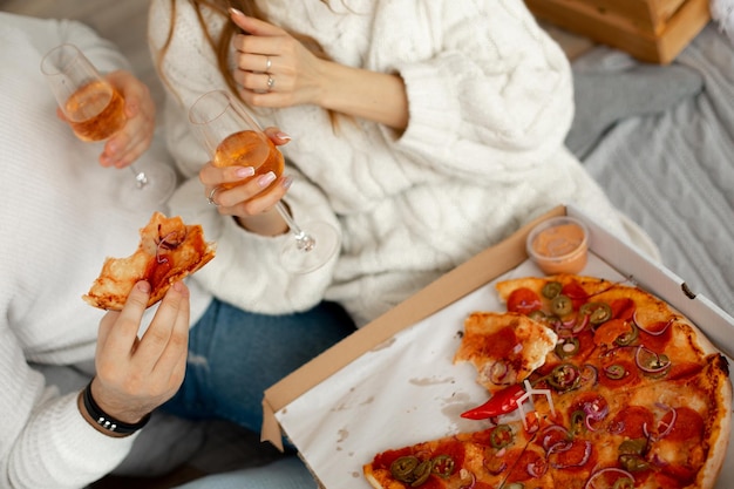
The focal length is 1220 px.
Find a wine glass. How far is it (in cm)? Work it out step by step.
Position in the image: (264, 158)
Edges: (203, 95), (323, 264)
Apparent size = √((323 − 203)² + (264 − 95)²) = 207 px
Physical size ≈ 21.0 cm
Distance = focal length × physical size ÷ apparent size = 1220 × 21.0 ÷ 207 = 123.8 cm
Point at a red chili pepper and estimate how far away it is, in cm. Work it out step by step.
Position in the image: (497, 403)
Edges: (461, 416), (524, 389)
Apparent size = √((524 − 461)² + (416 − 389)²) = 69 px
Physical size ≈ 6.8 cm
Distance = focal length × physical size ÷ apparent size = 1220 × 6.8 ÷ 69 = 120.2 cm
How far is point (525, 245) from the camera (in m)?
1.34
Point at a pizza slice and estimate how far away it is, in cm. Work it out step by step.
Position in the image: (153, 263)
Edges: (87, 301), (203, 232)
Apparent size = √((203 − 87)² + (301 − 232)²) = 135 px
Physical size ≈ 13.8 cm
Distance = focal length × physical size ÷ apparent size = 1220 × 13.8 ÷ 135 = 124.7 cm
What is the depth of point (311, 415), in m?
1.28
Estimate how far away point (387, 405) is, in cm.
126.0
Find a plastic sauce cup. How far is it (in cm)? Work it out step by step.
Position in the image: (559, 245)
Edges: (525, 245), (588, 244)
Apparent size = √((588 − 525)² + (245 − 244)²) = 63 px
Physical size ≈ 6.7 cm
Distance = focal length × physical size ÷ apparent size = 1220 × 6.7 ÷ 63 = 129.7 cm
